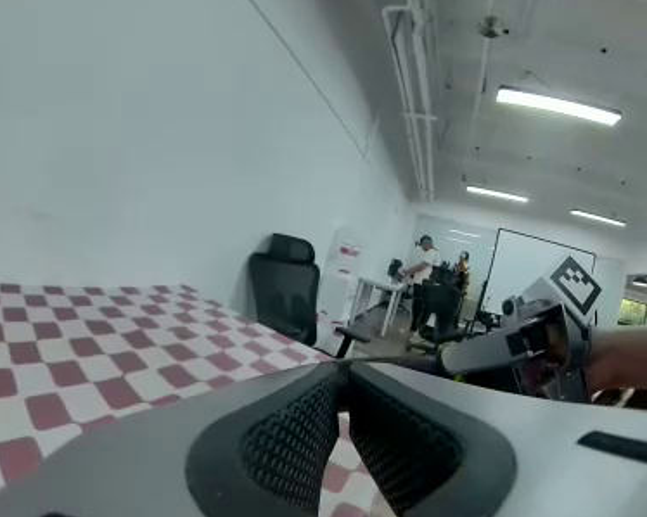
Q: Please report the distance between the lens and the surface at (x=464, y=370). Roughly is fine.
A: Along the camera's viewing axis, the surface at (x=464, y=370) is 21 centimeters out.
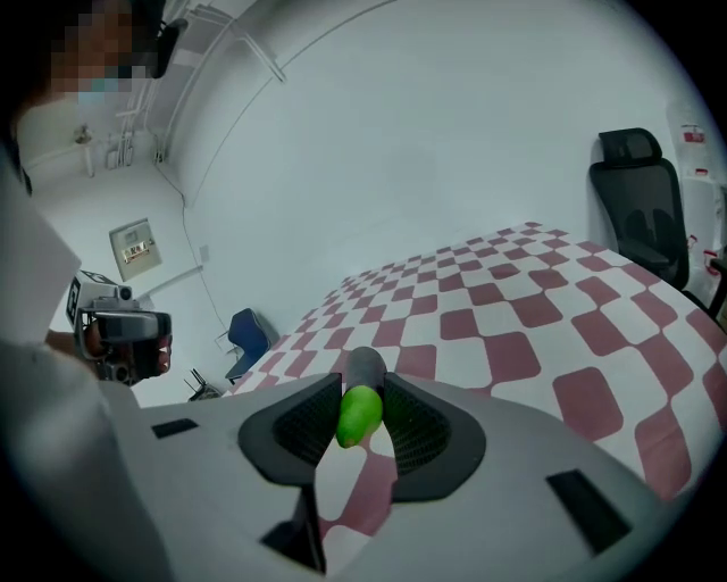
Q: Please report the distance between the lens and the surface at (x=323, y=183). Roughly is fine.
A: Along the camera's viewing axis, the surface at (x=323, y=183) is 79 centimeters out.
